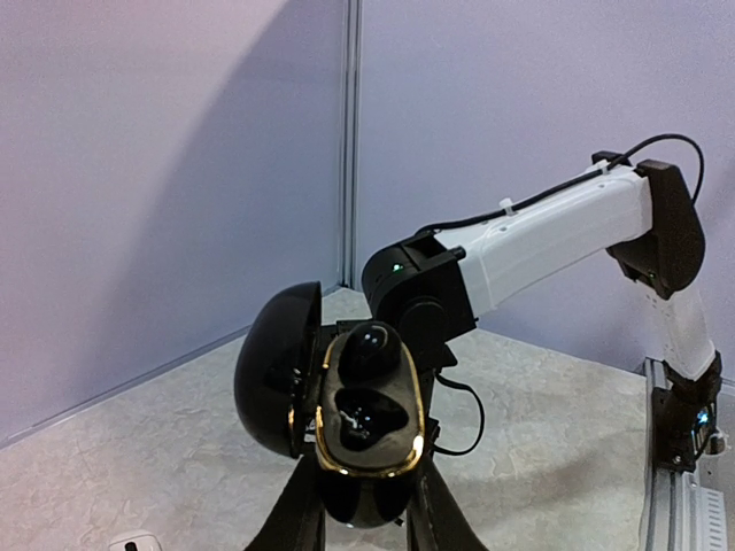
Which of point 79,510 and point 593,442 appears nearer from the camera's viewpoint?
point 79,510

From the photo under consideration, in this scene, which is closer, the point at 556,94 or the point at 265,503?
the point at 265,503

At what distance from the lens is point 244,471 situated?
40.9 cm

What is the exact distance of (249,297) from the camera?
76.6 cm

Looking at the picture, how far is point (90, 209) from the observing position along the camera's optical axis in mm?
461

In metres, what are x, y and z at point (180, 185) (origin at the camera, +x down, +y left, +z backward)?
(-0.138, 0.300, -0.583)

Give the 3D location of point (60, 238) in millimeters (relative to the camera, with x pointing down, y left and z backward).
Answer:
(-44, 424, -431)

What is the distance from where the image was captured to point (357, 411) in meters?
0.08

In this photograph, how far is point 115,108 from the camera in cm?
45.2

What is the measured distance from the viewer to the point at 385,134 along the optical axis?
0.85m

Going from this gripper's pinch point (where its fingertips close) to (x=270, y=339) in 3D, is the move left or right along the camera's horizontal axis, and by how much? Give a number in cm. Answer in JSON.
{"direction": "left", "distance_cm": 2.0}

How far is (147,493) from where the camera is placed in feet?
1.16

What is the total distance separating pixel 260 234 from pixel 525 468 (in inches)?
24.21

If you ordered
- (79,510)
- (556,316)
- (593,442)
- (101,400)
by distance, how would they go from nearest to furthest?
(79,510)
(593,442)
(101,400)
(556,316)

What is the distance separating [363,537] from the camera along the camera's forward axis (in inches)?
13.11

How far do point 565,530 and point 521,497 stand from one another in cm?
6.8

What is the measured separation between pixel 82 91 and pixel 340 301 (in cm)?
65.5

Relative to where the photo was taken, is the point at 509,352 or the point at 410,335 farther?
the point at 509,352

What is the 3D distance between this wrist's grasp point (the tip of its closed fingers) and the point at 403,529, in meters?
0.33

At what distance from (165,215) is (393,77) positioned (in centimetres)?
56.3

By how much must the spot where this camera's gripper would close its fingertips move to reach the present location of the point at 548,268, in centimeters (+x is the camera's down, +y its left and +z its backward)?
(-5.4, -13.5, -17.5)

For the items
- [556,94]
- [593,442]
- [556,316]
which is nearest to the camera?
[593,442]

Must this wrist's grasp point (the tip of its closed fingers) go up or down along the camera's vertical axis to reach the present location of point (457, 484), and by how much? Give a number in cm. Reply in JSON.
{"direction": "down", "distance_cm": 19.7}

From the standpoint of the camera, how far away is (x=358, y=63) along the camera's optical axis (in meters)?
0.84

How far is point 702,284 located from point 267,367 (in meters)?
0.82

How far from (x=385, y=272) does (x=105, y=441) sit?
17.88 inches

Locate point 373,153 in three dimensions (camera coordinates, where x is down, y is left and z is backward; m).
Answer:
(-0.271, -0.022, -0.885)
